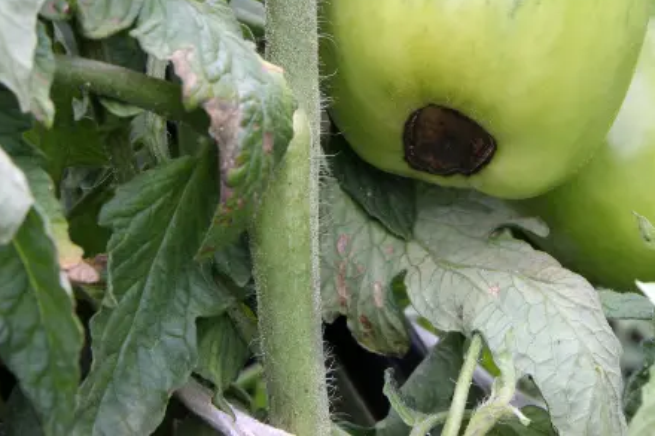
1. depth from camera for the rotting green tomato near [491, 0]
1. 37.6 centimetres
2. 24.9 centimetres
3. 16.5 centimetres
1
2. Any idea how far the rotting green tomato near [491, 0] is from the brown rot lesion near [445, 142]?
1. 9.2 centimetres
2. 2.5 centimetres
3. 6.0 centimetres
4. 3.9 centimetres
4
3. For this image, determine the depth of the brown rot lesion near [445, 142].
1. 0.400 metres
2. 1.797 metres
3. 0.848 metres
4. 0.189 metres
1
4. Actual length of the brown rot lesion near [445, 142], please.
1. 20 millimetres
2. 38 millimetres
1
